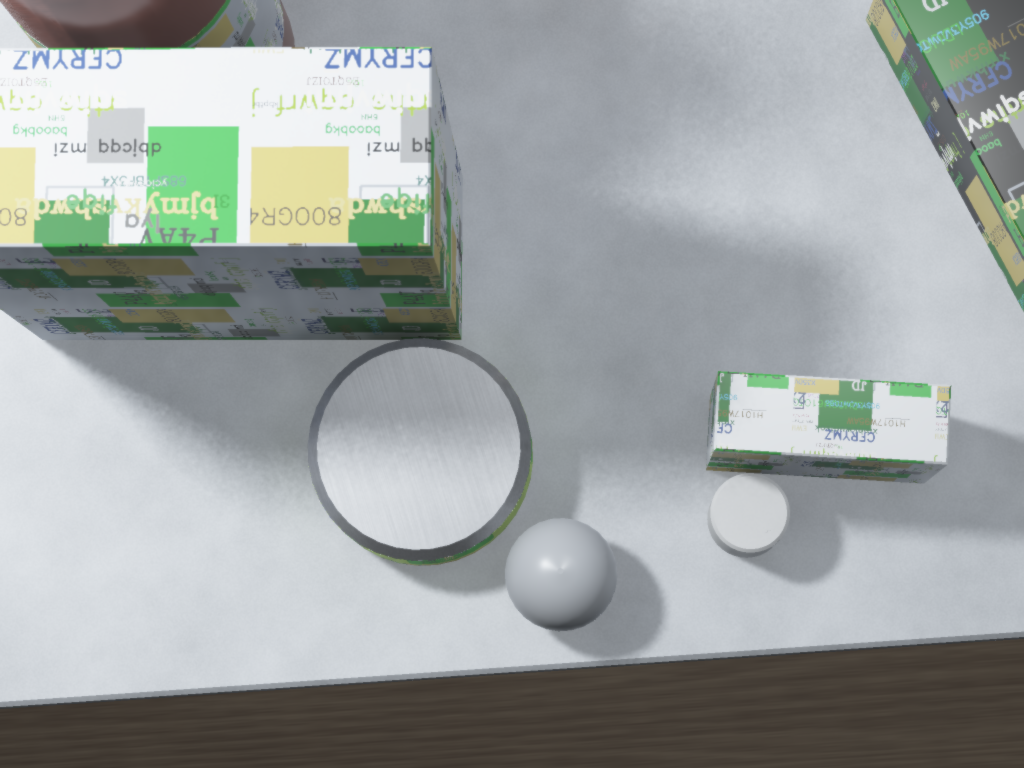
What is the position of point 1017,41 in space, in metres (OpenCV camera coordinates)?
(0.189, -0.128, 0.982)

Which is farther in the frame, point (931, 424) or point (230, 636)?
point (230, 636)

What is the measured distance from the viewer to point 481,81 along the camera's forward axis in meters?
1.047

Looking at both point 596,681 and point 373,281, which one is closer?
point 373,281

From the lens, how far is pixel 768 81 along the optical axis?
1043mm

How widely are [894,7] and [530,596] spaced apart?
10.24 inches

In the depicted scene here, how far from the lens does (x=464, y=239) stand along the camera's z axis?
1039mm

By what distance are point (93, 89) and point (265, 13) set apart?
0.129 m

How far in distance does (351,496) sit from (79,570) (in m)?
0.118

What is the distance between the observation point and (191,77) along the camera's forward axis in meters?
0.846

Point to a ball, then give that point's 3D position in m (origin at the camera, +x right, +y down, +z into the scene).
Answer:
(561, 574), at (0.018, 0.071, 0.977)

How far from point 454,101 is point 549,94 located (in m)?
0.038

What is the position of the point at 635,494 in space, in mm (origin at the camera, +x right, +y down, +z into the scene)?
(48, 43, 1023)

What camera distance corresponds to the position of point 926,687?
6.066 ft

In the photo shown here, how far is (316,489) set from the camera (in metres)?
0.995

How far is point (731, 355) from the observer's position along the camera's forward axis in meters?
1.029

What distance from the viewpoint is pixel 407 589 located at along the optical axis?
1021mm

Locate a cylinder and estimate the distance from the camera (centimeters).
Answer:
(748,515), 99.0 centimeters

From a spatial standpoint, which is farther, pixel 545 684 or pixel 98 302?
pixel 545 684
